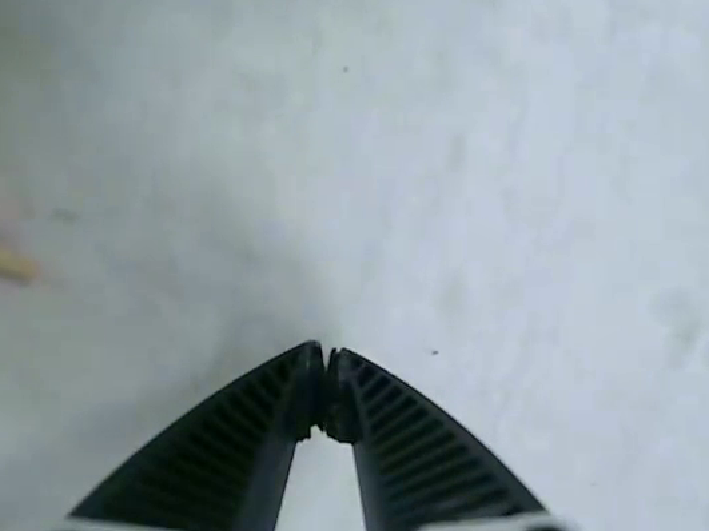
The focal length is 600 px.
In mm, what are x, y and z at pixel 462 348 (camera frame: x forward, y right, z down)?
(140, 25, 19)

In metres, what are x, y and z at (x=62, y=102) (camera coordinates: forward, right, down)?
(0.116, -0.056, -0.032)

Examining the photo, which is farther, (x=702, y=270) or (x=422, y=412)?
(x=702, y=270)

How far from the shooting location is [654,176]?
0.145 meters

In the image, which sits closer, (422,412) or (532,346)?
(422,412)

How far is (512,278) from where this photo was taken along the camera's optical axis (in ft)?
0.458

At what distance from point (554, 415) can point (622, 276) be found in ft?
0.124

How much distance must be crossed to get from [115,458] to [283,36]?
9.5 cm

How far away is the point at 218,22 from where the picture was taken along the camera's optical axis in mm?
120

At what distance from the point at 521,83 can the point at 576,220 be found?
3.4 cm

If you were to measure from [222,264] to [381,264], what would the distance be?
34mm

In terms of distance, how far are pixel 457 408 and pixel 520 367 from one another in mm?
18

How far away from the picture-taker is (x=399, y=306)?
135 millimetres

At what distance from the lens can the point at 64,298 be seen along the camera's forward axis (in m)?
0.120

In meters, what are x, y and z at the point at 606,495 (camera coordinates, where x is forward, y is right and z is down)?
(0.156, 0.065, 0.059)

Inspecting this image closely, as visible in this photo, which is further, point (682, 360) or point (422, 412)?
point (682, 360)

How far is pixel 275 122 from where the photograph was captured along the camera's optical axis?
0.125 m

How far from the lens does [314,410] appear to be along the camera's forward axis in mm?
118

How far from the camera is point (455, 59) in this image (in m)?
0.131

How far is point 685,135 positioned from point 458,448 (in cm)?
9.9

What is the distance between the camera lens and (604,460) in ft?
0.507
